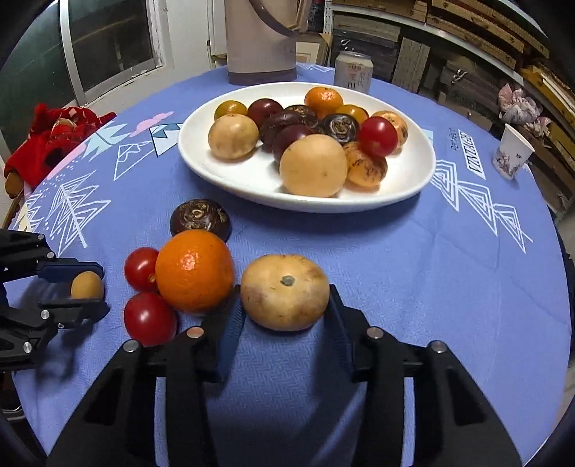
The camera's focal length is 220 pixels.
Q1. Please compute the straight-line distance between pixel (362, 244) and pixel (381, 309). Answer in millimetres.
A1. 48 millimetres.

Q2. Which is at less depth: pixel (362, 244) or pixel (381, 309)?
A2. Pixel (381, 309).

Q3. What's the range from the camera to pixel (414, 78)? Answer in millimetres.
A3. 827 millimetres.

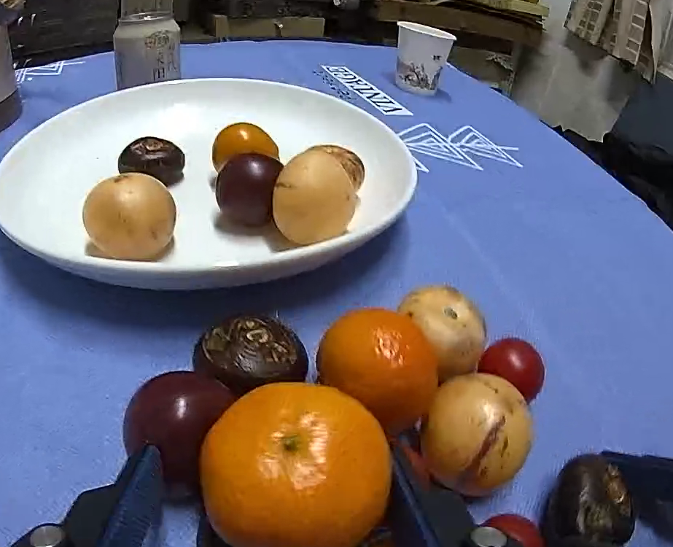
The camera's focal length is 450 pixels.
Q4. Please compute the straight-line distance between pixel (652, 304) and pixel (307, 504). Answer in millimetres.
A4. 309 millimetres.

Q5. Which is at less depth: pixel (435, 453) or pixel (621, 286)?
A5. Pixel (435, 453).

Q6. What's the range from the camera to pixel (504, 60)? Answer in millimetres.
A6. 1520 millimetres.

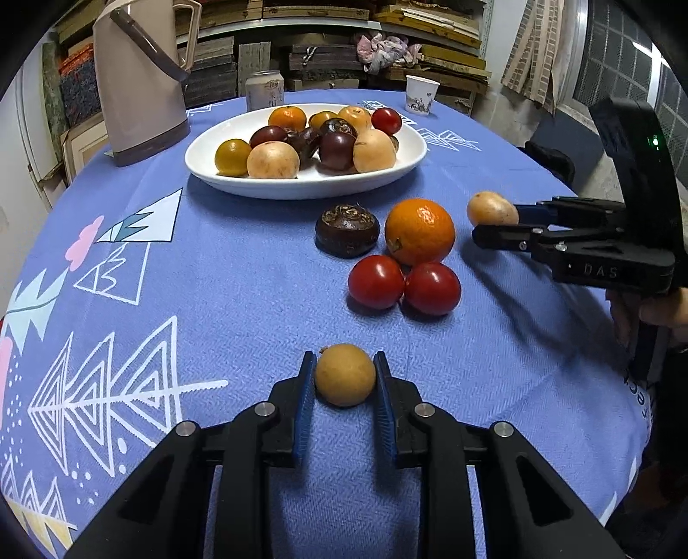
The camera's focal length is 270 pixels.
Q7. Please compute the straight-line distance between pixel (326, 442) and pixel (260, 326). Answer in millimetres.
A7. 70 millimetres.

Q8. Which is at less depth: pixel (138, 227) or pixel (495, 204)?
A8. Pixel (495, 204).

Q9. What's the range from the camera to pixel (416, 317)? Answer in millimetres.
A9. 150 millimetres.

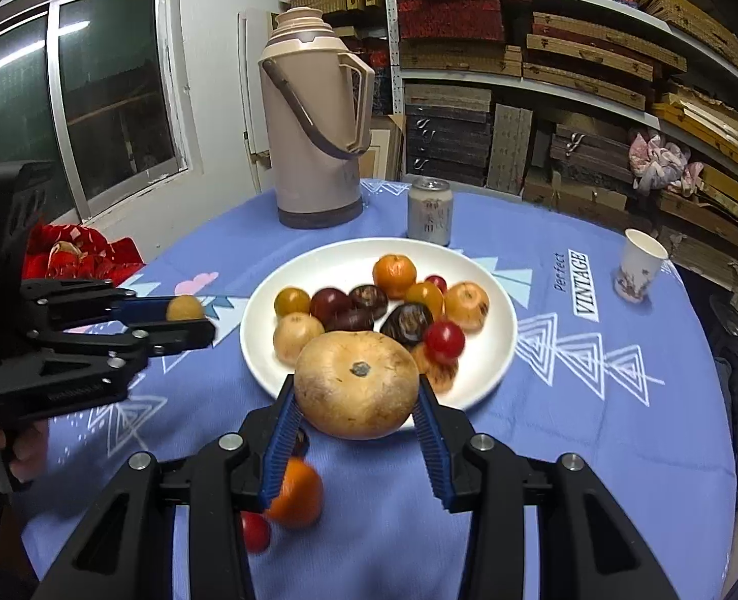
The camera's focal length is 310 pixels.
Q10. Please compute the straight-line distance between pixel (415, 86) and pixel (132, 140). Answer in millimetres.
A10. 1302 millimetres.

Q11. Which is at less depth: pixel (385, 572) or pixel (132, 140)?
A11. Pixel (385, 572).

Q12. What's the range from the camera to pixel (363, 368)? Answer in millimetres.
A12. 100 millimetres.

